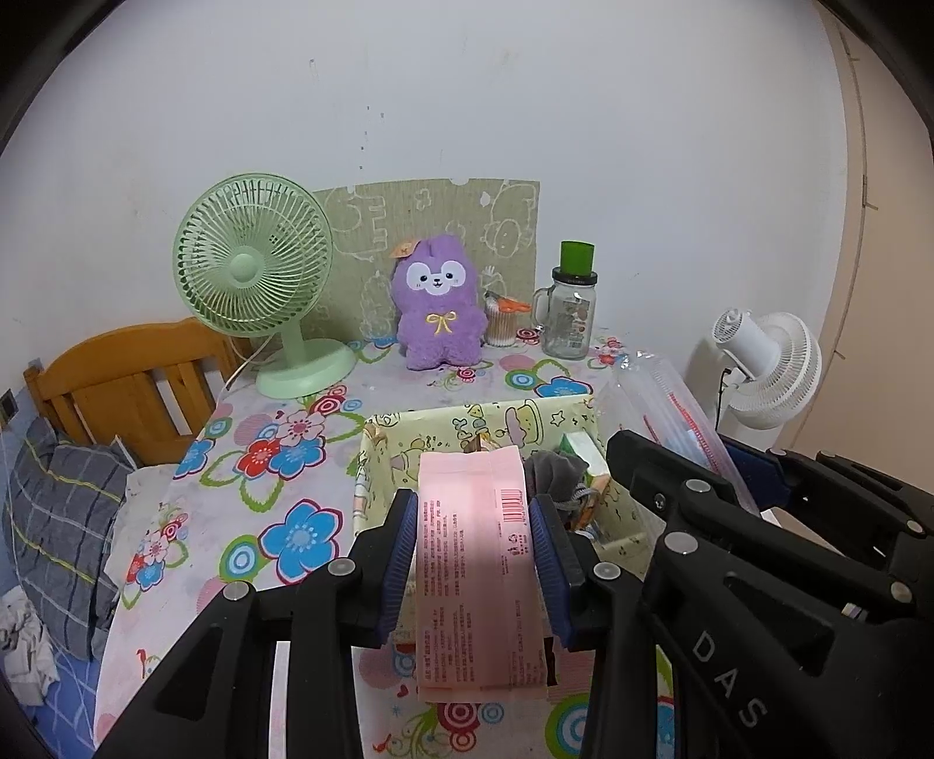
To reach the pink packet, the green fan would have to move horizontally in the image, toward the right.
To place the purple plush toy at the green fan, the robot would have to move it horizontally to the left in the image.
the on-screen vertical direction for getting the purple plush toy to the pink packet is down
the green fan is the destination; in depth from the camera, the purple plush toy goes closer
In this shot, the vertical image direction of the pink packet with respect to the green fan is down.
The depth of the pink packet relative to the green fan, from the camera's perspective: closer.
